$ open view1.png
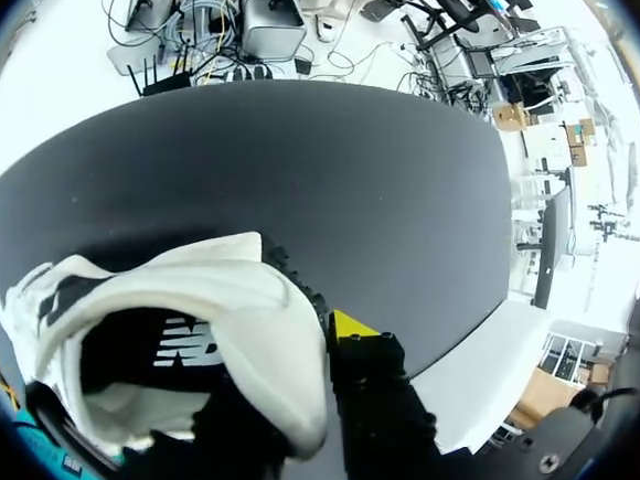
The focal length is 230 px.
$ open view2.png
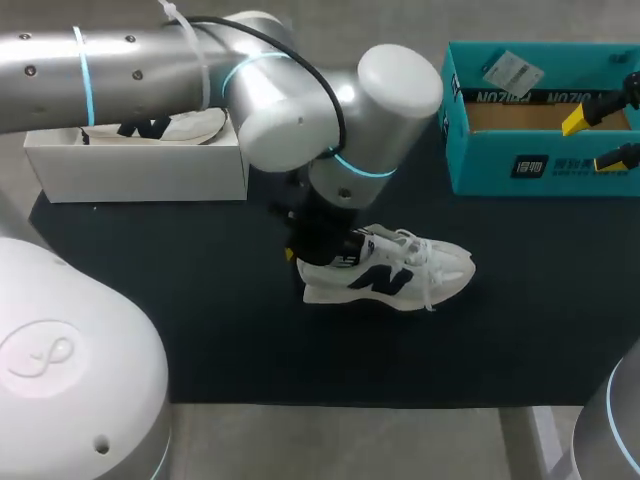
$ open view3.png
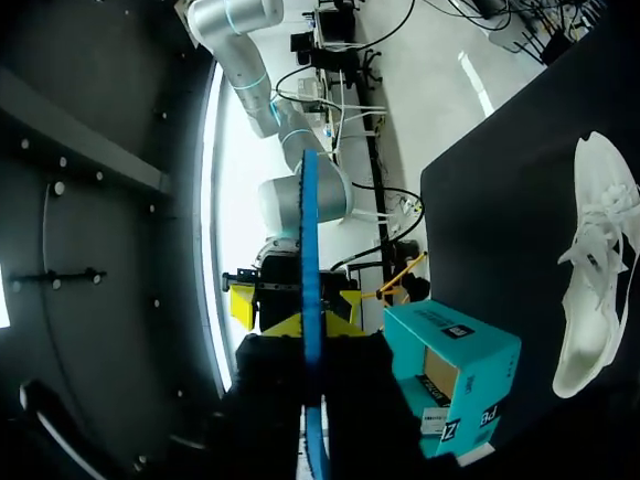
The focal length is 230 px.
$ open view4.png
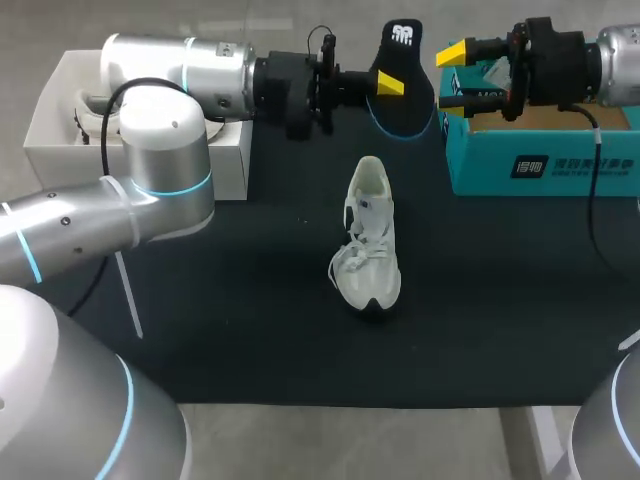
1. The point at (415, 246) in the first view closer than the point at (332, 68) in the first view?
Yes.
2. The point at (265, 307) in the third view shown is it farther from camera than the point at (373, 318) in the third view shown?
No.
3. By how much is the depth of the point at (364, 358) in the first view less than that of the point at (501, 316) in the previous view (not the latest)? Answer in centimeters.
25.3 cm.
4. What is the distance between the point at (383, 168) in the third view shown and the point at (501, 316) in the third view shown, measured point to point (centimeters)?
303.4 cm.
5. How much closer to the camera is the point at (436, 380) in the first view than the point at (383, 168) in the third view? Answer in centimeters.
281.5 cm.
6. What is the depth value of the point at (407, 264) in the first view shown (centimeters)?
25.8 cm.
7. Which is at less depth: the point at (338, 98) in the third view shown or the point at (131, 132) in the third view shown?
The point at (131, 132) in the third view shown.
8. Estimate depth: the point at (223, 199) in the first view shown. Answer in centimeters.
17.7 cm.
